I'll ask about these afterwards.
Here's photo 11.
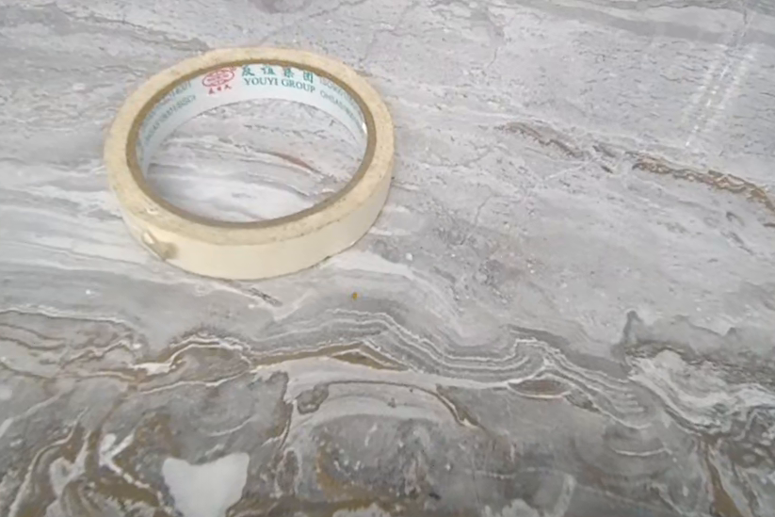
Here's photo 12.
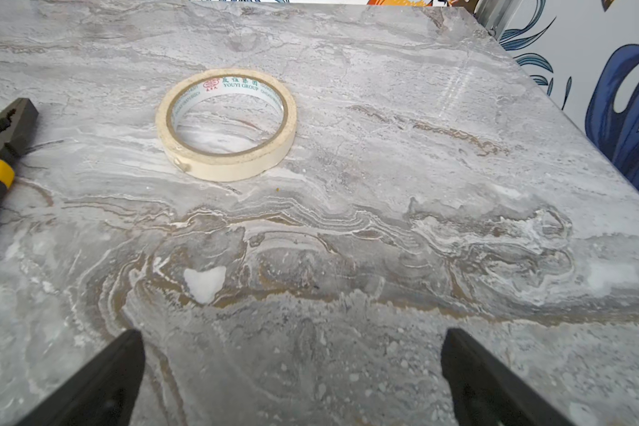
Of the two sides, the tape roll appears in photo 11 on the left.
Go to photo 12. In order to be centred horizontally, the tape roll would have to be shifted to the right.
